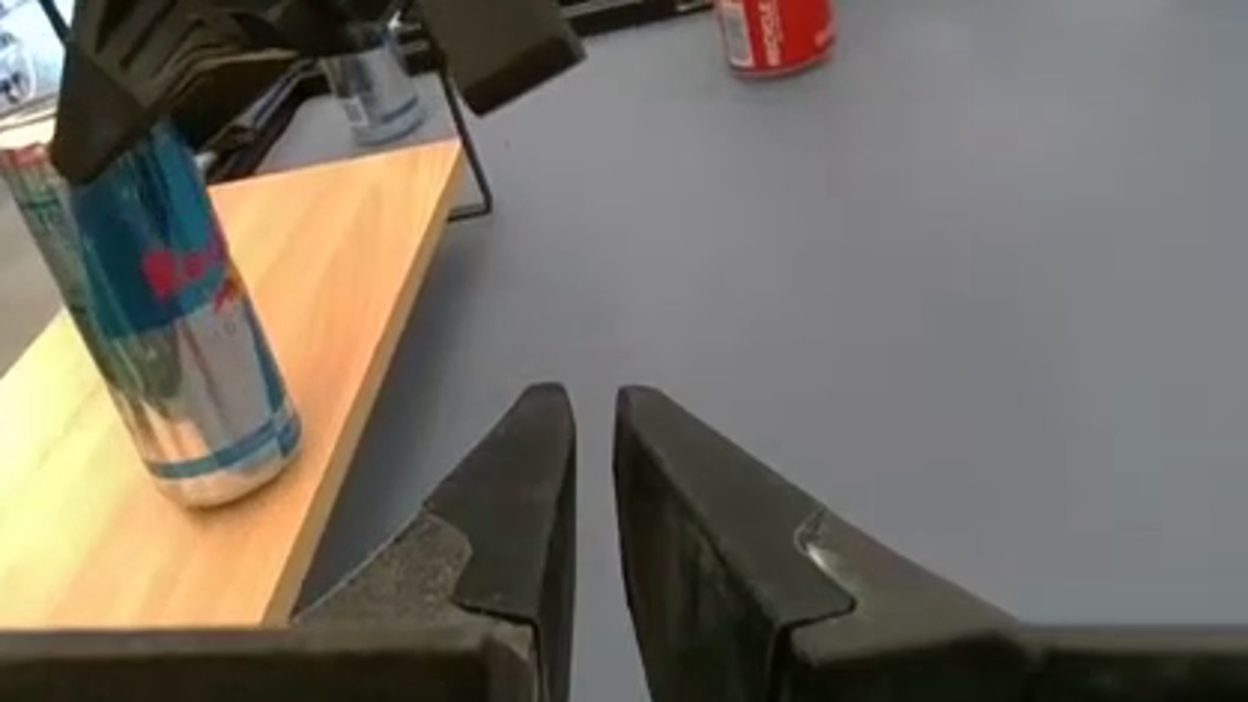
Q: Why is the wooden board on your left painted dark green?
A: It isn't green; it's a light wood colour.
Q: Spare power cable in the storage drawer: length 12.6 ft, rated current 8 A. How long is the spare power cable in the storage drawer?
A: The spare power cable is 12.6 ft long.
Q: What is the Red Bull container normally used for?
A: It is normally used for holding an energy drink.
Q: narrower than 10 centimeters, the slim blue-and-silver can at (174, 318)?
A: Yep.
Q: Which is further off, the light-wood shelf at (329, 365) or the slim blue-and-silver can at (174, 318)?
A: The light-wood shelf.
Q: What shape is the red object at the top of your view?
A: Cylindrical, like a can.
